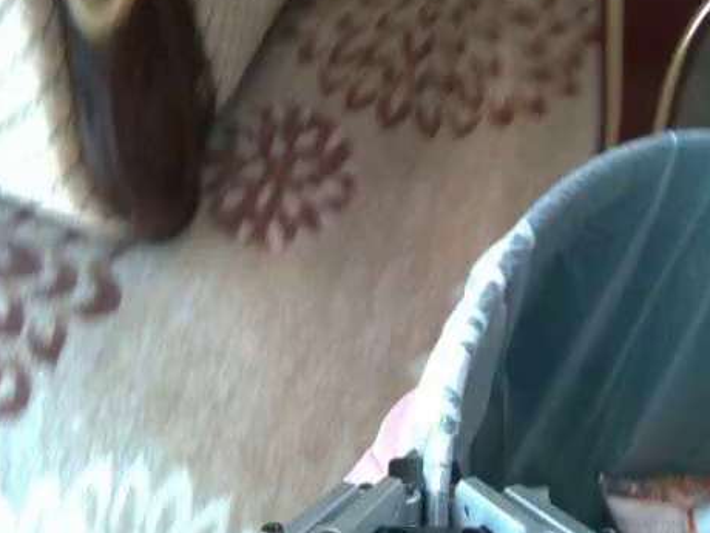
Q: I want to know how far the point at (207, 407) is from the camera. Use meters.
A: ~0.552 metres
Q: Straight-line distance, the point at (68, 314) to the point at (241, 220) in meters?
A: ~0.216 metres
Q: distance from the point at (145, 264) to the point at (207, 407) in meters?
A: ~0.179 metres
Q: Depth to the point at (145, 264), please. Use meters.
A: ~0.647 metres
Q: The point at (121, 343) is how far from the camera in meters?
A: ~0.593 metres
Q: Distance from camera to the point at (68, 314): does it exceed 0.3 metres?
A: Yep
